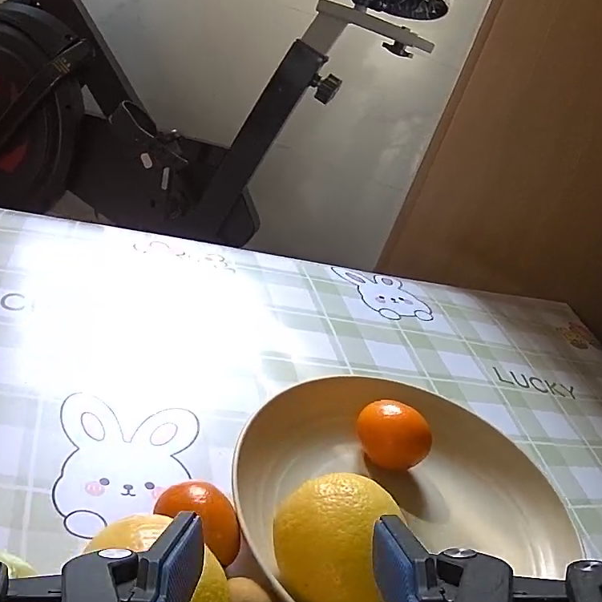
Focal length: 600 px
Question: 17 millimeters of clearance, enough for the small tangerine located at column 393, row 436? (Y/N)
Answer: N

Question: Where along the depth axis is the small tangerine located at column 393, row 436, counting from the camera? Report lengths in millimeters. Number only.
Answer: 309

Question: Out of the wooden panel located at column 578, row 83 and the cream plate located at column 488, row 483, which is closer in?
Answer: cream plate

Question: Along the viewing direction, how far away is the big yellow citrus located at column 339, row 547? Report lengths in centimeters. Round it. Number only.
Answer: 22

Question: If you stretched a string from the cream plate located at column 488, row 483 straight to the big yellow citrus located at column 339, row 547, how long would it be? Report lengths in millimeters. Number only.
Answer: 154

